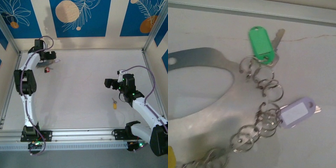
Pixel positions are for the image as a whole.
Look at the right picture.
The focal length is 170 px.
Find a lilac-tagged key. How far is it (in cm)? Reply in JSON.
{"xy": [297, 112], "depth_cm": 18.9}
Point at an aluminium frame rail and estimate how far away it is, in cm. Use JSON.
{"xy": [290, 12], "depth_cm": 21.1}
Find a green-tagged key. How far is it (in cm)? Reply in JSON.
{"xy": [261, 42], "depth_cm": 19.2}
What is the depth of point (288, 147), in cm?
18.1
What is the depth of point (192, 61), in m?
0.180
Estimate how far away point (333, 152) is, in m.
0.188
